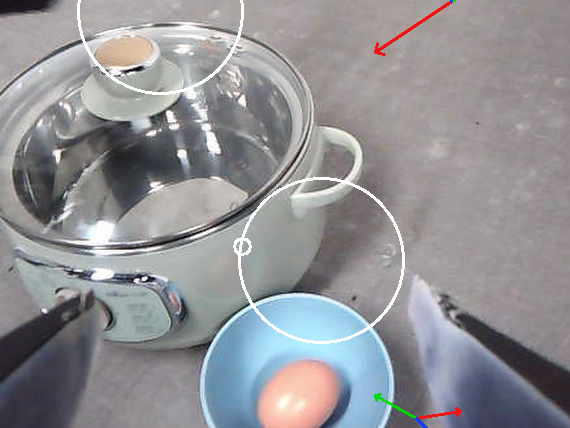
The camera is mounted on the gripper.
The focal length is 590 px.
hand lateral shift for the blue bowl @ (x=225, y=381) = left: 2.3 cm
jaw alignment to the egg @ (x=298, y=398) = right: 2.5 cm, down: 18.6 cm
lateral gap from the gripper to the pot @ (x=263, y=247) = right: 0.3 cm
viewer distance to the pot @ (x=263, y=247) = 38.3 cm
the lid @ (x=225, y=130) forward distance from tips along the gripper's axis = 37.0 cm
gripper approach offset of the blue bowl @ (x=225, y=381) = 20.6 cm
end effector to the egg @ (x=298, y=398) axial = 18.7 cm
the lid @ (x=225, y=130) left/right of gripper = left
